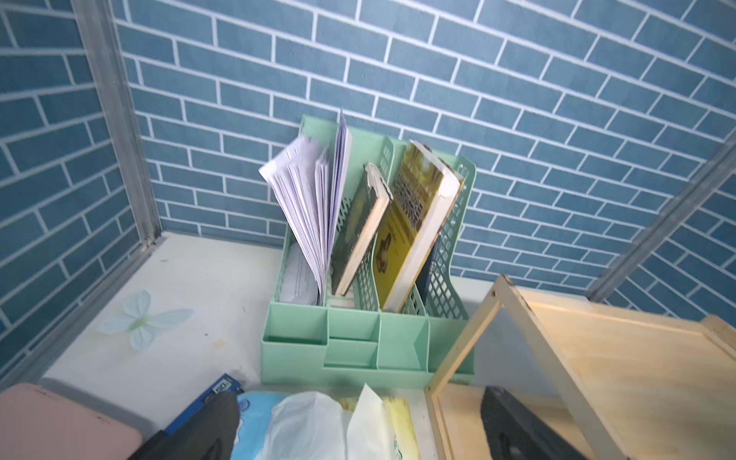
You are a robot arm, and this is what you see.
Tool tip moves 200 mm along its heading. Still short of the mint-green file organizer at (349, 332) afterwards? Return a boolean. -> true
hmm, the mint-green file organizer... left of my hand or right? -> left
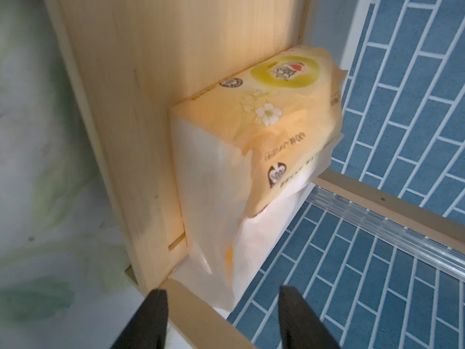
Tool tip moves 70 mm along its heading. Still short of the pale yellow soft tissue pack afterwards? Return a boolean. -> false
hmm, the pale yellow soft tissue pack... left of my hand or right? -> right
